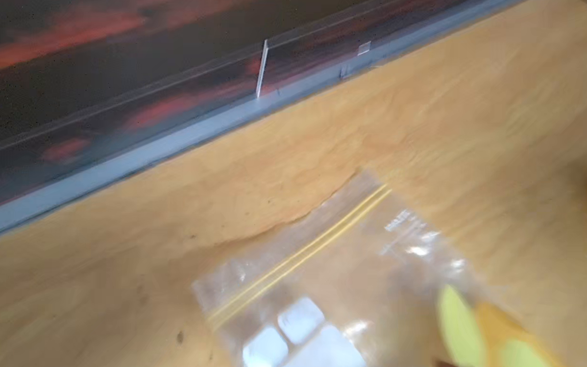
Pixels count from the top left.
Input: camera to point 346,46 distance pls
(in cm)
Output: 35.5
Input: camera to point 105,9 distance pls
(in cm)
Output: 16.9
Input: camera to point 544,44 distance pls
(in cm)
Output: 45.6
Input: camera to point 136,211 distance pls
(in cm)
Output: 22.9
